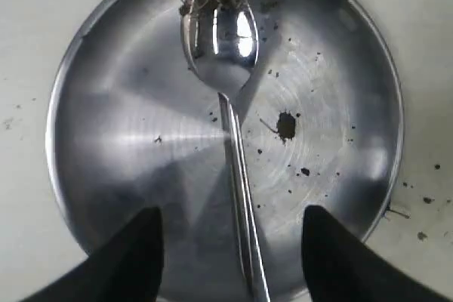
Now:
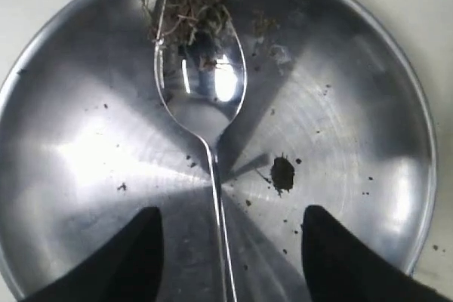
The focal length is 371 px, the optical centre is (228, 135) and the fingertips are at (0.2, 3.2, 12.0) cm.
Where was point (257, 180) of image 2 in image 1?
[266, 131]
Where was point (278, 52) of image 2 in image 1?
[280, 26]
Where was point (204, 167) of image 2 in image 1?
[224, 121]
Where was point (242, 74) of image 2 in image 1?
[255, 43]
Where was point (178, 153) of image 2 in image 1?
[203, 109]
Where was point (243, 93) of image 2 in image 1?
[255, 59]
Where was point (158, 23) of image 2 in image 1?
out of view
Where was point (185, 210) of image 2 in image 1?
[209, 159]
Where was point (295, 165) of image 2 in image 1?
[296, 118]
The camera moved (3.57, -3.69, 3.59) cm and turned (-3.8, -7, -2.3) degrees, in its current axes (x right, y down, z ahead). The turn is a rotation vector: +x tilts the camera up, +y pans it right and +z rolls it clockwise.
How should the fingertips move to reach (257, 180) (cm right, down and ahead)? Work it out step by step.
In image 1: (266, 131)
Lens distortion: small
Corrected for the turn = (266, 131) rotated by (3.8, 7, 2.3) degrees = (313, 108)
Parallax in y = 108 - 180 = -72 px
Pixels from centre = 108 - 135 = -27 px
Depth = (focal length × move down - pixels from centre × move ahead) / parallax = (371 × (-3.69) - (-27) × 3.59) / (-72) = (-1368.99 - (-96.93)) / (-72) = -1272.06 / (-72) = 17.7 cm
Right of the camera = (x - centre x) × depth / focal length = (257 - 228) × 17.7 / 371 = 1.4 cm
Down from the camera = (y - centre y) × depth / focal length = (180 - 135) × 17.7 / 371 = 2.1 cm
Offset = (right, down, depth) - fingertips = (1.4, 2.1, 17.7) - (0.2, 3.2, 12.0) = (1.2, -1.1, 5.7) cm
Would closing now pinch that exact spot? no
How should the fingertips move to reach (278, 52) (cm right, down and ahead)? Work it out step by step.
In image 1: (280, 26)
Lens distortion: small
Corrected for the turn = (280, 26) rotated by (3.8, 7, 2.3) degrees = (334, -1)
Parallax in x = 334 - 278 = 56 px
Pixels from centre = 334 - 228 = 106 px
Depth = (focal length × move right - pixels from centre × move ahead) / parallax = (371 × 3.57 - 106 × 3.59) / 56 = (1324.47 - 380.54) / 56 = 943.93 / 56 = 16.9 cm
Right of the camera = (x - centre x) × depth / focal length = (278 - 228) × 16.9 / 371 = 2.3 cm
Down from the camera = (y - centre y) × depth / focal length = (52 - 135) × 16.9 / 371 = -3.8 cm
Offset = (right, down, depth) - fingertips = (2.3, -3.8, 16.9) - (0.2, 3.2, 12.0) = (2.1, -7.0, 4.9) cm
Would closing now pinch that exact spot? no
